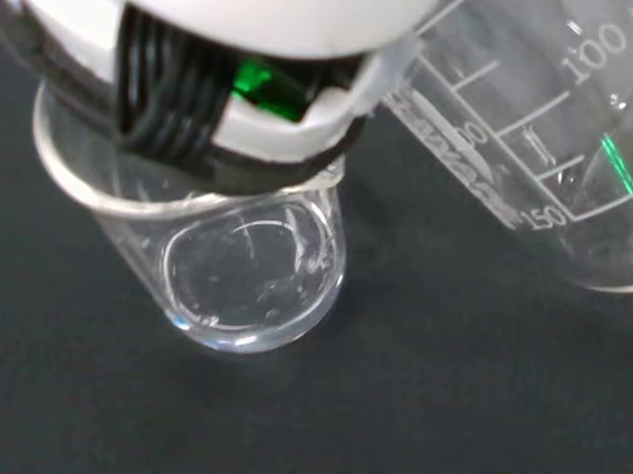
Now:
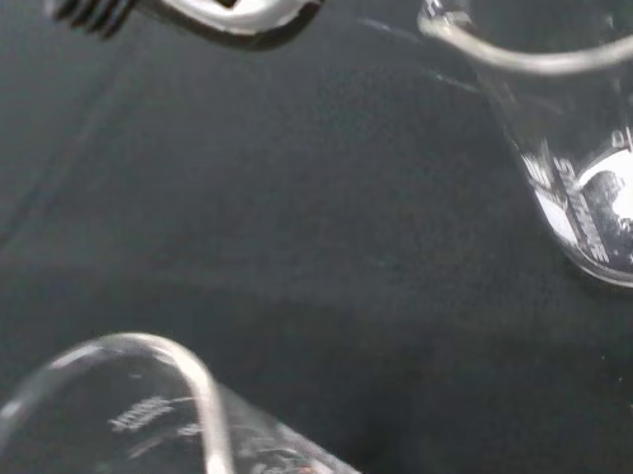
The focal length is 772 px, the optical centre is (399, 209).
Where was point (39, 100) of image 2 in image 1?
out of view
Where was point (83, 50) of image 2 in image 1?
out of view
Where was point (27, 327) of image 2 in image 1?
out of view
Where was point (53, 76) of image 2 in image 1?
out of view
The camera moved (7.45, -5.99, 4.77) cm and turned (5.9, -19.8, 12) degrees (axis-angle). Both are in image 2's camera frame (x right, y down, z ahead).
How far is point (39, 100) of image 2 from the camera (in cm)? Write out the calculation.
Match in image 1: out of view, so can't triangulate
Estimated depth ≈ 45.3 cm
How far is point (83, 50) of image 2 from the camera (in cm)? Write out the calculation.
Match in image 1: out of view, so can't triangulate
Estimated depth ≈ 46.6 cm
